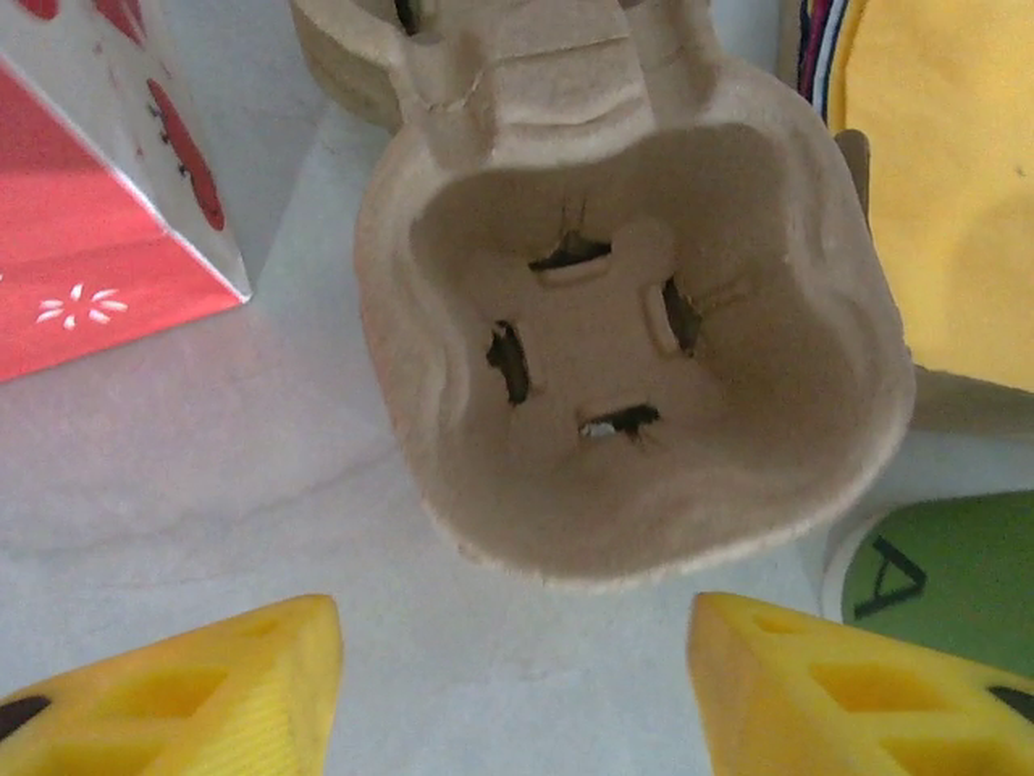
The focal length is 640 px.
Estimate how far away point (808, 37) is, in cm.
19.6
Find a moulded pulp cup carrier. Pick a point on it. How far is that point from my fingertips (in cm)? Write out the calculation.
Where the fingertips would meet: at (513, 630), depth ≈ 9.3 cm
Moulded pulp cup carrier: at (758, 469), depth ≈ 12.8 cm
Forward = object depth − fingertip depth = 12.8 − 9.3 = 3.5 cm
Right of the fingertips ≈ 5.0 cm
Down from the fingertips ≈ -1.9 cm
Straight-line distance = √(forward² + right² + down²) = √(3.5² + 5.0² + (-1.9)²) = 6.4 cm
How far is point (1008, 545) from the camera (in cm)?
13.3
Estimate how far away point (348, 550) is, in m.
0.180
